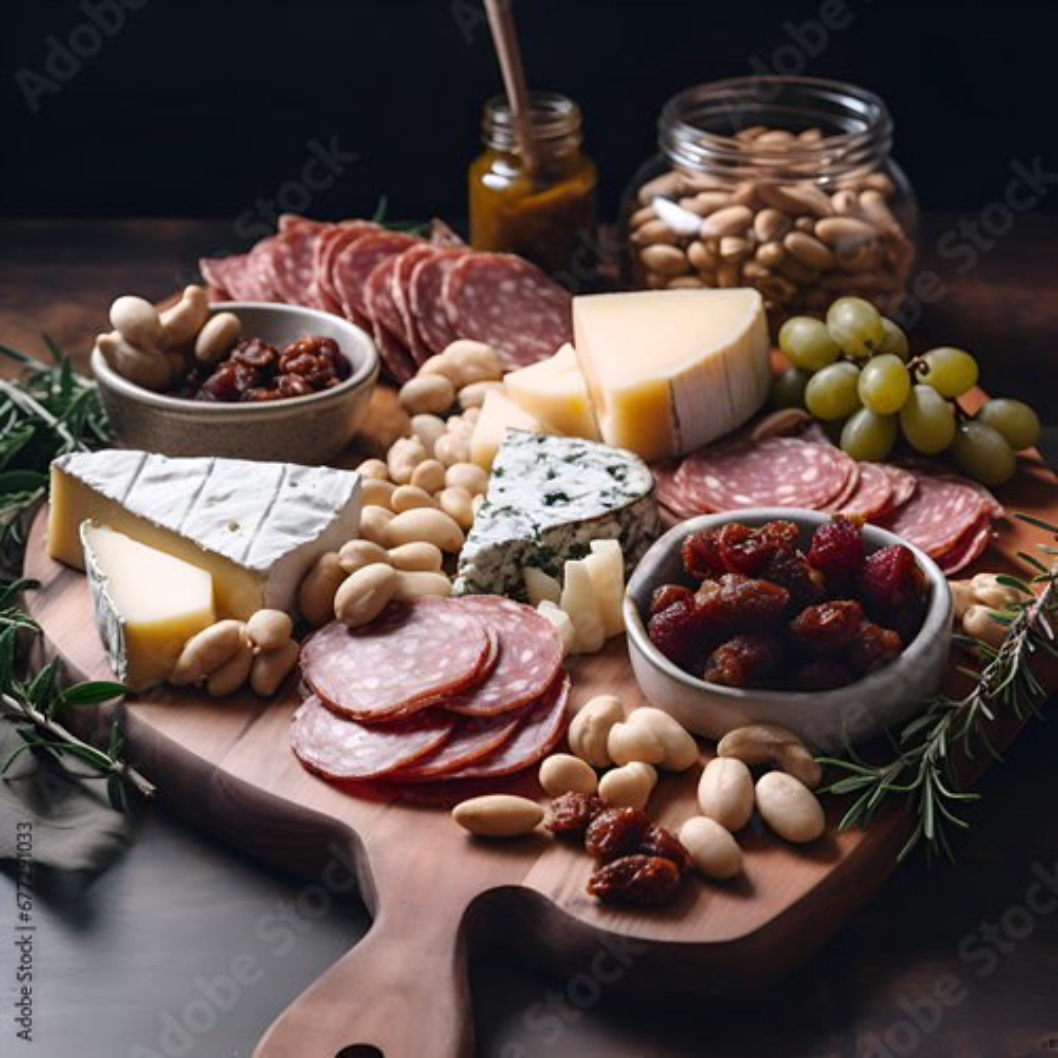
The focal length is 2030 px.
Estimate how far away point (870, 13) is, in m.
1.003
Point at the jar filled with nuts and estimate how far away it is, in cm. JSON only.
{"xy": [773, 197], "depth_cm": 84.8}
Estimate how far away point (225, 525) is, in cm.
71.3
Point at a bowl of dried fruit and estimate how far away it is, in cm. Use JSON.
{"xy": [790, 627], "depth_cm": 64.1}
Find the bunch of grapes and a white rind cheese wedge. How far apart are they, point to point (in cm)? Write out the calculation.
Bunch of grapes: at (896, 392), depth: about 77.3 cm
White rind cheese wedge: at (210, 517), depth: about 71.7 cm
Offset across the image: about 25.7 cm
Depth offset = 77.3 - 71.7 = 5.6 cm
Distance = sqrt(offset across the image^2 + depth offset^2) = sqrt(25.7^2 + 5.6^2) = 26.3 cm
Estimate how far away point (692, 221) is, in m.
0.865
